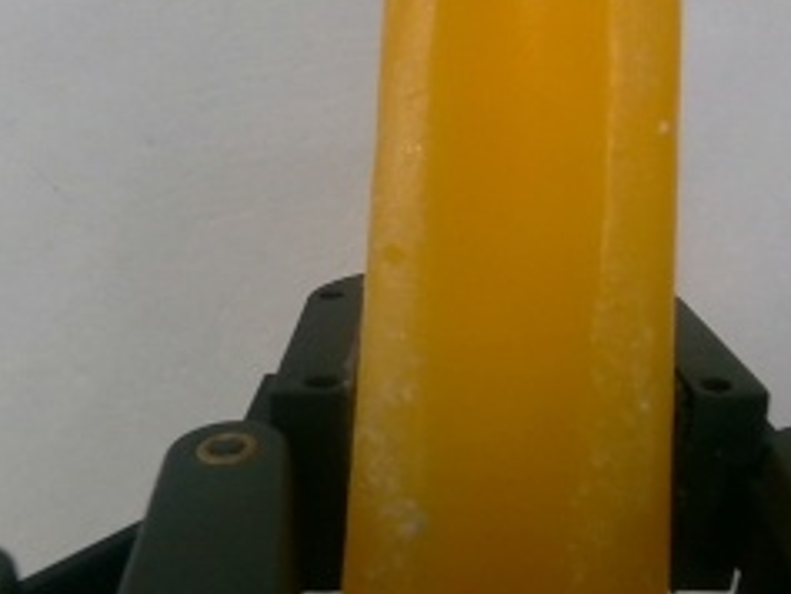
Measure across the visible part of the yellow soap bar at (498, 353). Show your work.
Physical size ≈ 3.3 cm
Edges: (360, 349), (671, 358)
Size in the image = √((671 - 360)² + (358 - 349)²) = 311 px
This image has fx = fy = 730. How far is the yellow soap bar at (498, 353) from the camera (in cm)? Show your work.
Distance from the camera = focal length × physical size / size in the image = 730 × 3.3 / 311 = 7.7 cm
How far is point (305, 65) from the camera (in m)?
0.141
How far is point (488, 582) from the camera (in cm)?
7.1
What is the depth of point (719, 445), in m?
0.080
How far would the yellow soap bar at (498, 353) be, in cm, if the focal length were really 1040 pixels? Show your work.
Distance from the camera = focal length × physical size / size in the image = 1040 × 3.3 / 311 = 11.0 cm
